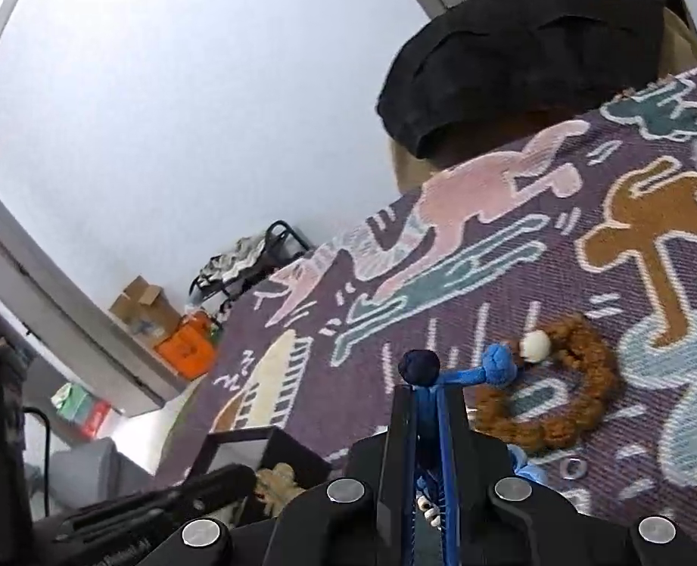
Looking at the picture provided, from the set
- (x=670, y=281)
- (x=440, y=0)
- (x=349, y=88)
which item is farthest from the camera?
(x=349, y=88)

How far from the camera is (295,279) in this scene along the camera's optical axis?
644 millimetres

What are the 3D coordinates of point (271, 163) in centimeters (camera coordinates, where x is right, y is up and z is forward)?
(-34.2, 50.9, 195.8)

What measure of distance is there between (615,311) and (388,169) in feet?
5.532

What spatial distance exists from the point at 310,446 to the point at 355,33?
1575mm

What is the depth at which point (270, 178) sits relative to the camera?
2004 mm

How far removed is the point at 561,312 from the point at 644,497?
150 mm

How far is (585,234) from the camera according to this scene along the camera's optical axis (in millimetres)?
329

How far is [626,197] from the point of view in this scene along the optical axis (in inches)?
12.75

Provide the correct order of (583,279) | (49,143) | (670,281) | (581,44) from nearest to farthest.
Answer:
(670,281) → (583,279) → (581,44) → (49,143)

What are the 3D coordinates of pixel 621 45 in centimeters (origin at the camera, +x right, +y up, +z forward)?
(33.8, 30.9, 46.5)

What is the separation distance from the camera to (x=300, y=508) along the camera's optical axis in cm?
7.6

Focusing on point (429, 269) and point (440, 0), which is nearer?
point (429, 269)

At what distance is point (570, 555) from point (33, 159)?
2.914 meters

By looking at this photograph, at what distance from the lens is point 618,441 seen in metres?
0.201

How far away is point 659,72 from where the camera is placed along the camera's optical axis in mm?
449

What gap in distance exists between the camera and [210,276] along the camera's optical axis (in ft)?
7.122

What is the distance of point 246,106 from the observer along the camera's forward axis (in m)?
1.810

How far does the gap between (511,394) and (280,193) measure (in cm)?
187.7

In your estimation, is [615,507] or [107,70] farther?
[107,70]

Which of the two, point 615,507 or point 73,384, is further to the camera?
point 73,384

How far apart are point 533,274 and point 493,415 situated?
0.135 metres

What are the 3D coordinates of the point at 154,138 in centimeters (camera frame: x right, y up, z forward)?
(-92.4, 65.8, 197.9)
